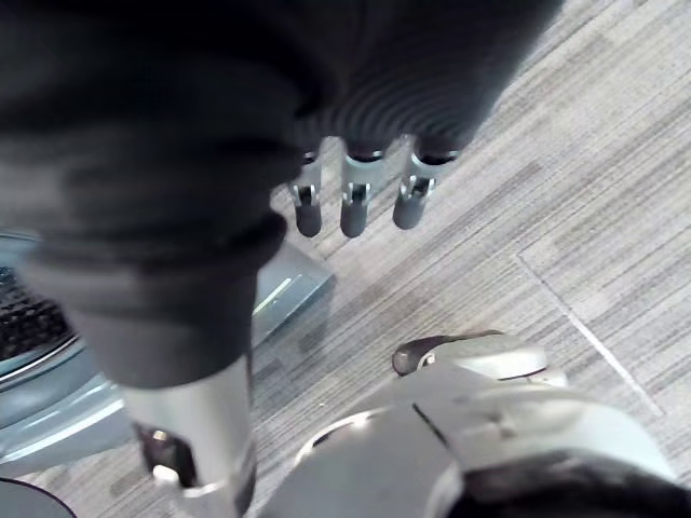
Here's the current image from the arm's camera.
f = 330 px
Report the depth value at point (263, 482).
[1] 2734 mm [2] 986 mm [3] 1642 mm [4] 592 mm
[4]
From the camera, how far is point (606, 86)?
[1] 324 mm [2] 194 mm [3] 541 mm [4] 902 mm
[3]
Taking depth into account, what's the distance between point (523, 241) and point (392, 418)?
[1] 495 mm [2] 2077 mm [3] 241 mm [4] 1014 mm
[1]
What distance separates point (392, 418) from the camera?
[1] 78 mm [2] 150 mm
[2]
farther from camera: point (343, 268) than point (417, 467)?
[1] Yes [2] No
[1]
